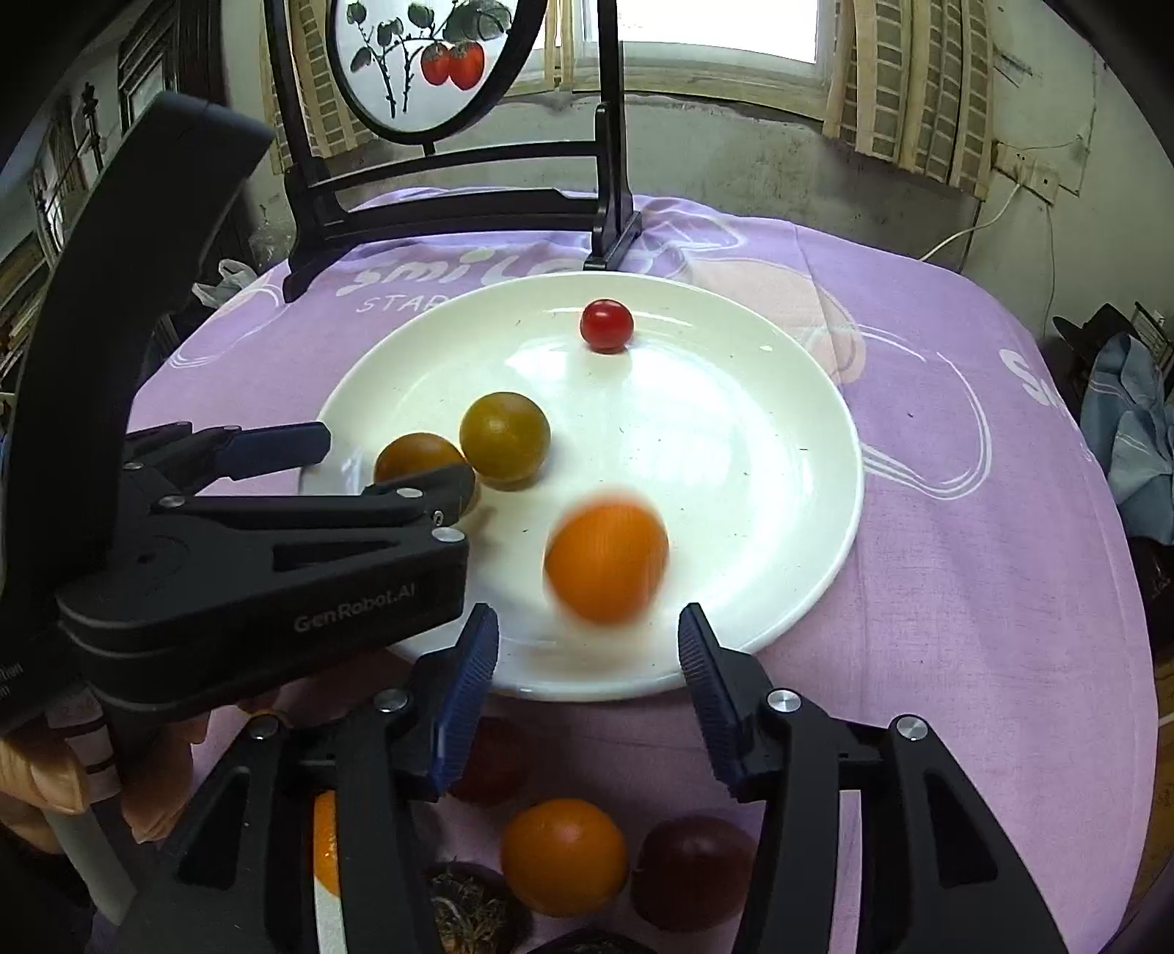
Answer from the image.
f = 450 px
In the robot's view, is the dark maroon tomato @ 605,326 wider than 2 cm? Write 1 for yes and 0 for no.
=> 1
If the glossy white oval plate @ 715,419 marks the destination, how far should the dark maroon tomato @ 605,326 travel left/right, up/down and forward/back as the camera sees it?
=> 5.4 cm right, 5.8 cm down and 2.3 cm back.
